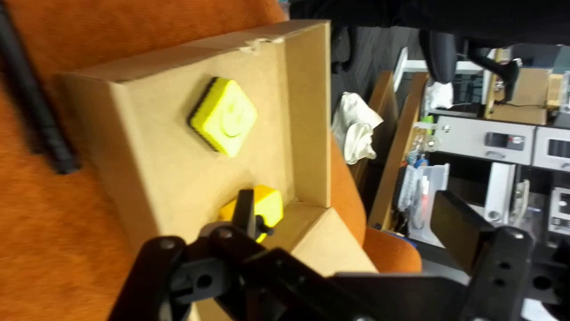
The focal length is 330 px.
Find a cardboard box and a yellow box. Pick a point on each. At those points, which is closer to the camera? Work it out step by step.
Cardboard box: at (307, 111), depth ≈ 38.6 cm
Yellow box: at (229, 118), depth ≈ 28.2 cm
Depths: 28.2 < 38.6
Closer to the camera: yellow box
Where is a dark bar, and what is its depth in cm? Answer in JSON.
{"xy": [40, 93], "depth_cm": 16.5}
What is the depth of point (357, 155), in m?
1.686
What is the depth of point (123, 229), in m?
0.241
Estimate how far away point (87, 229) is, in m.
0.220
